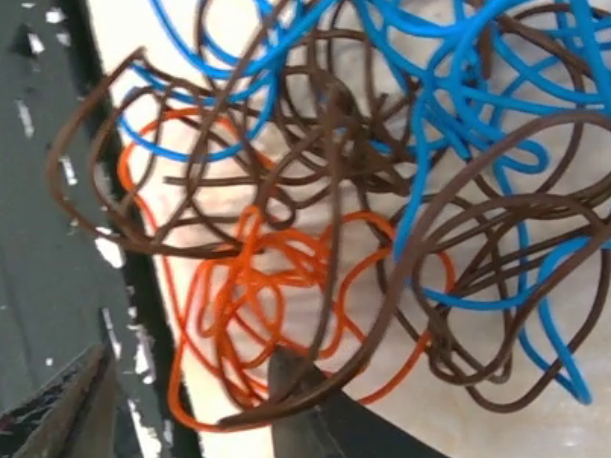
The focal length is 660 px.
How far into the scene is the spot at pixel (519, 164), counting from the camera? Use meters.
0.145m
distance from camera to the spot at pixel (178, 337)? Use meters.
0.179m
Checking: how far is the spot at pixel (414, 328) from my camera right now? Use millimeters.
160mm
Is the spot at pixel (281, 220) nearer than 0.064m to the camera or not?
no
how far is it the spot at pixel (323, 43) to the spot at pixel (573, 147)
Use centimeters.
5.9cm
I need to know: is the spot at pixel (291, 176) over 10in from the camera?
no
